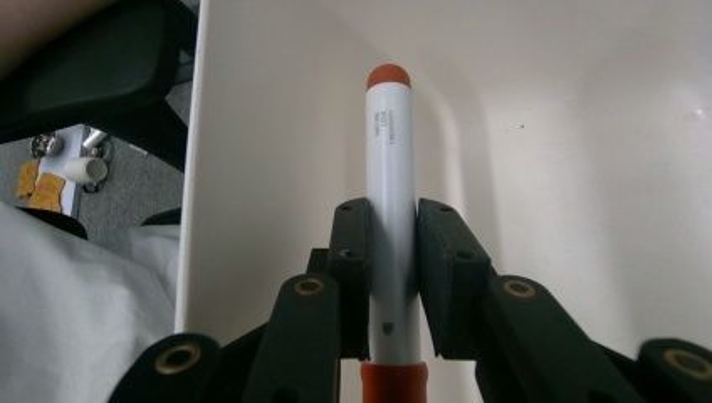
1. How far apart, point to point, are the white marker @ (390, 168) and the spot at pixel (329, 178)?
I get 26 millimeters.
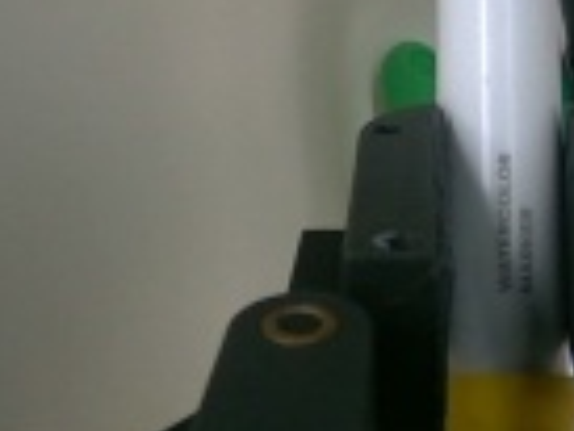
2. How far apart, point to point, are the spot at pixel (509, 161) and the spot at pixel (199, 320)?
I get 40 millimeters.
